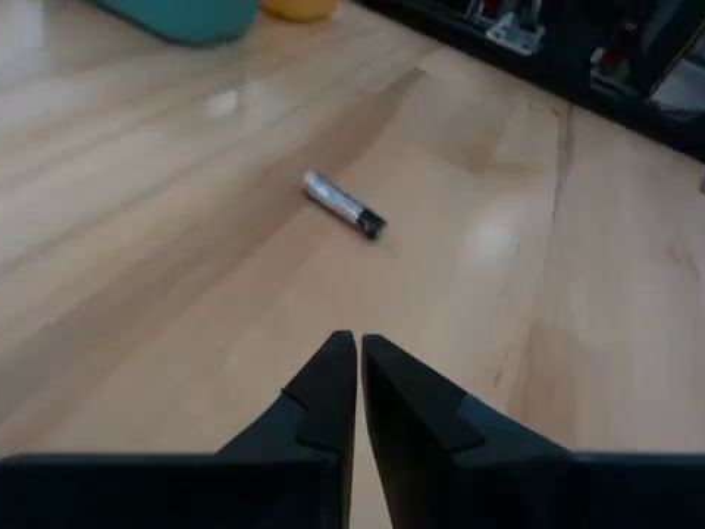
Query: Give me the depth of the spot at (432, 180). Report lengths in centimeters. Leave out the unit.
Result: 27.8
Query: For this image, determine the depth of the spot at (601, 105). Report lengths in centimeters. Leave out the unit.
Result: 49.0
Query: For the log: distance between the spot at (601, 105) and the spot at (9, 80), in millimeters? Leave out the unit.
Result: 498
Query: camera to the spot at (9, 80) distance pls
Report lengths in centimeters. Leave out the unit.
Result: 21.3
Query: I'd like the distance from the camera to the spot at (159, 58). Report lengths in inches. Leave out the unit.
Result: 11.0
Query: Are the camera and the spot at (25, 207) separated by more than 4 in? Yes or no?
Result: Yes.
